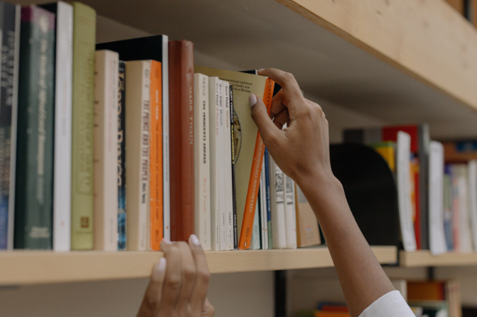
The orange book spine located at (156, 157): how wide? Reply in plain English.
Side to side, the width of the orange book spine located at (156, 157) is about 11 mm.

Width of the red book spine located at (181, 137) please. Reply in plain English.
Edge to edge, the red book spine located at (181, 137) spans 23 mm.

Which has more distance from the camera: the blue book spine located at (122, 159) or the black book spine located at (234, 166)? Reply in plain English.
Between the black book spine located at (234, 166) and the blue book spine located at (122, 159), the one lying at greater depth is the black book spine.

Please tell me the depth of the red book spine located at (181, 137) as seen from the camera. Reply in plain English.
The range from the camera to the red book spine located at (181, 137) is 731 mm.

How long do you think the red book spine located at (181, 137) is? Reply in plain English.
At full length, the red book spine located at (181, 137) measures close to 204 mm.

